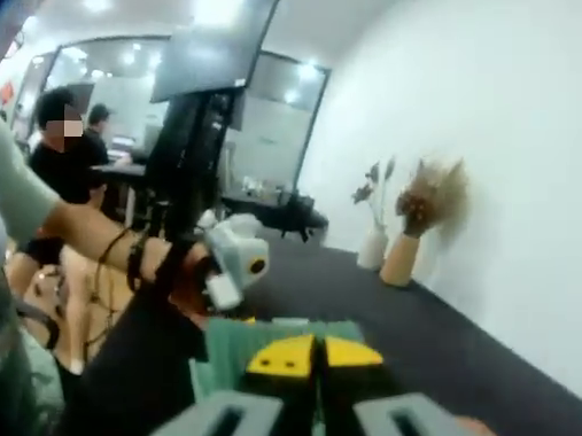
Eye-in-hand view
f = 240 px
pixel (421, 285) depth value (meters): 0.627
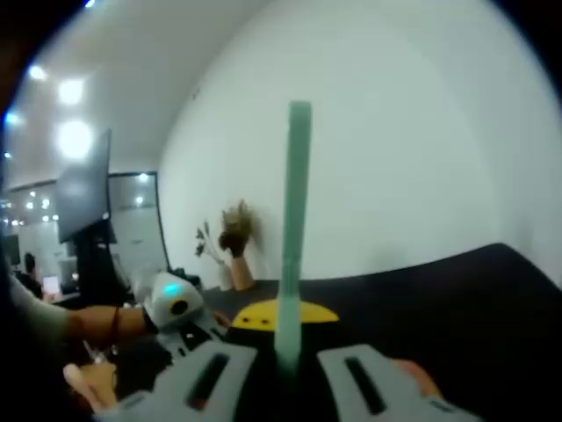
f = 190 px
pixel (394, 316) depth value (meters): 0.241
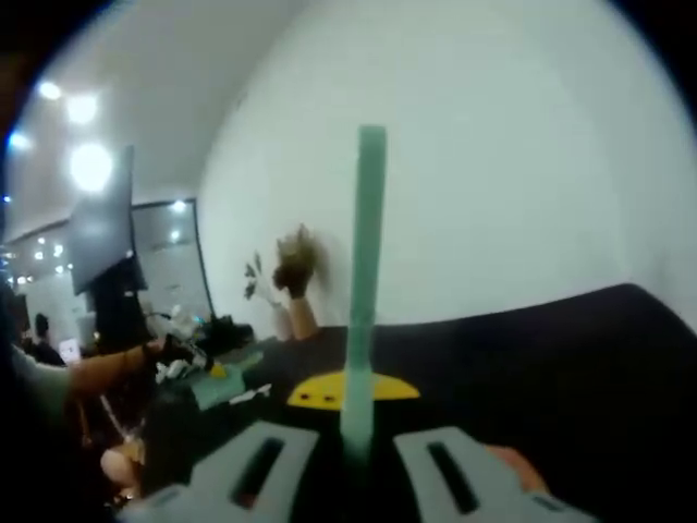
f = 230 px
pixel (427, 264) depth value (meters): 0.548
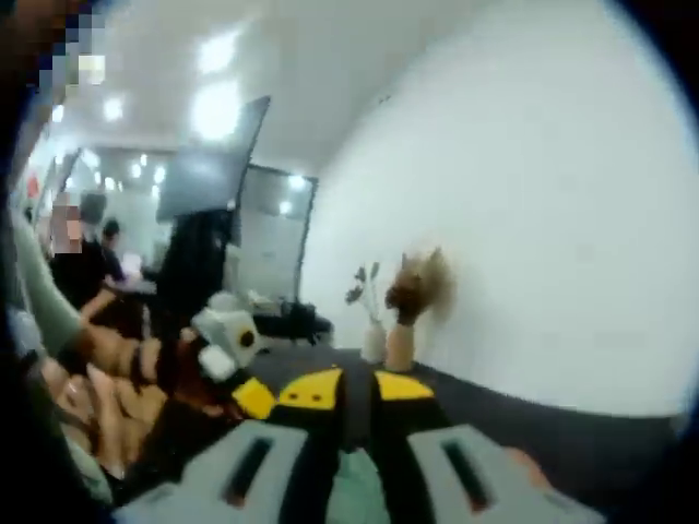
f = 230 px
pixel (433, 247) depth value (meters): 0.754
